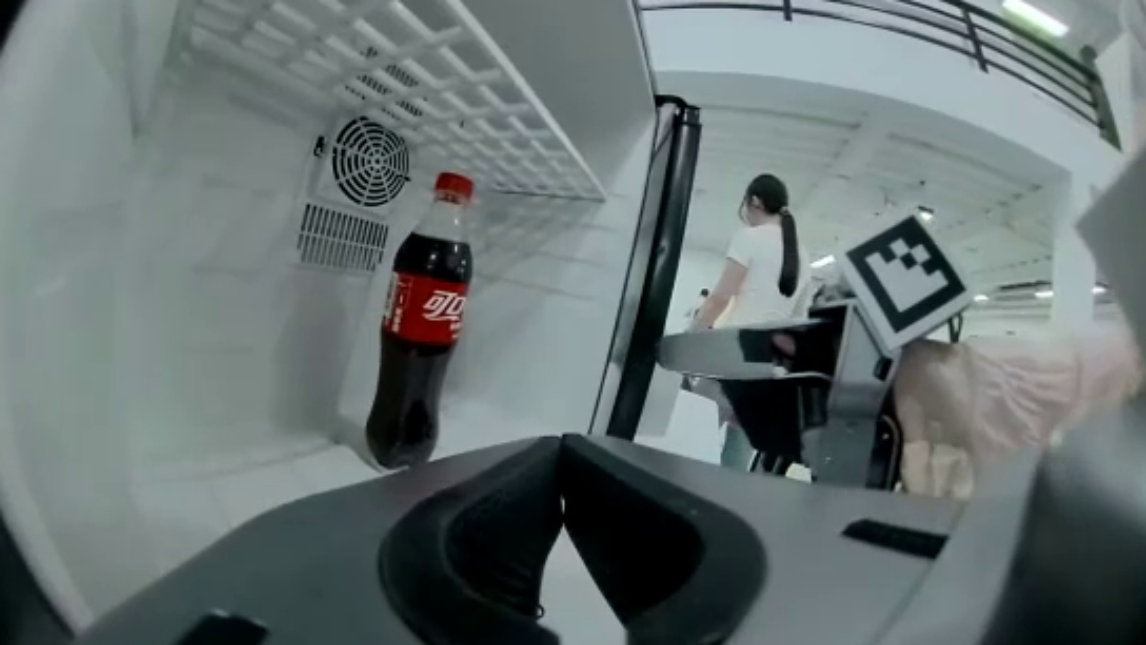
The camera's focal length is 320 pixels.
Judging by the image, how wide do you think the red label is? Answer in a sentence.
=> Edge to edge, the red label spans 58 mm.
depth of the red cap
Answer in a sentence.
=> From where the picture was taken, the red cap is about 232 mm away.
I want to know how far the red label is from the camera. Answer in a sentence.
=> The red label is at a depth of 219 mm.
